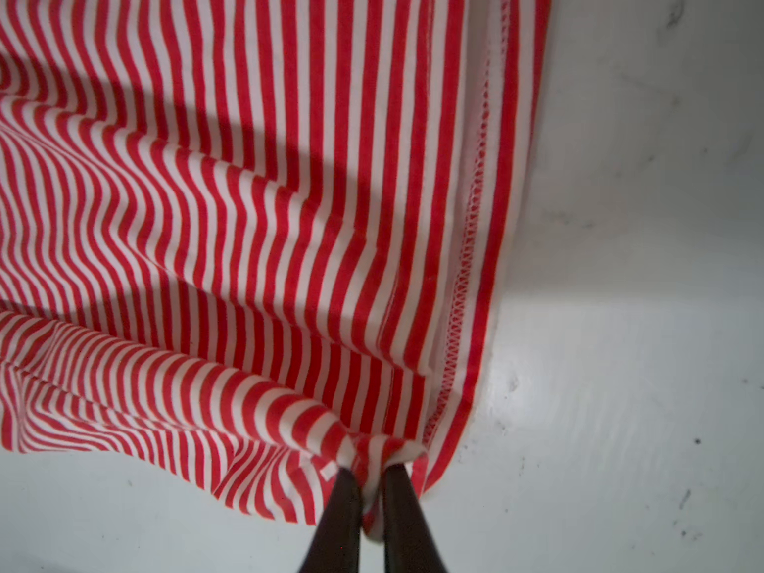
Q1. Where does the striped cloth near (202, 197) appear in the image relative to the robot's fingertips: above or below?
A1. above

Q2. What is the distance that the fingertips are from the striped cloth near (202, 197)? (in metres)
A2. 0.113 meters

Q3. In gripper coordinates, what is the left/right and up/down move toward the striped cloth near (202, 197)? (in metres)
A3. left by 0.065 meters; up by 0.058 meters

